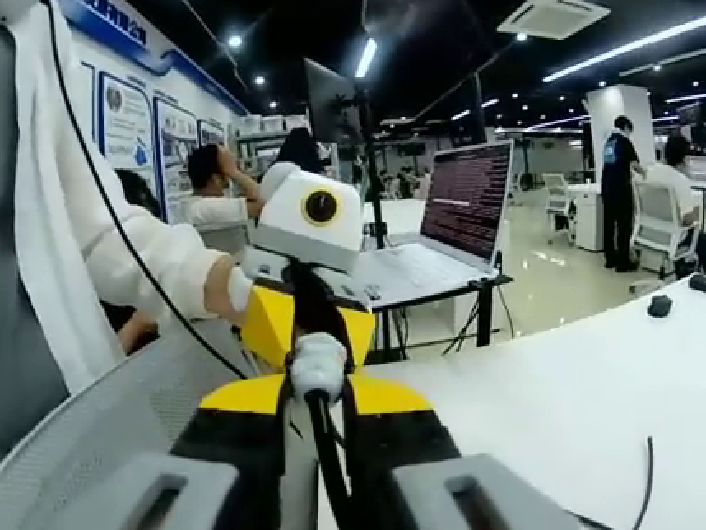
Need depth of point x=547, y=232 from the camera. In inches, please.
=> about 163.5 in
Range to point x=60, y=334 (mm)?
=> about 188 mm
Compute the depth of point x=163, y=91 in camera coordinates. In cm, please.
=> about 245.0 cm
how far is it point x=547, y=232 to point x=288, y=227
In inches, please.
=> about 187.1 in
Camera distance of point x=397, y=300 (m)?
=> about 0.574 m
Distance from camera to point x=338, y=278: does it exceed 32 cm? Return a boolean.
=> false
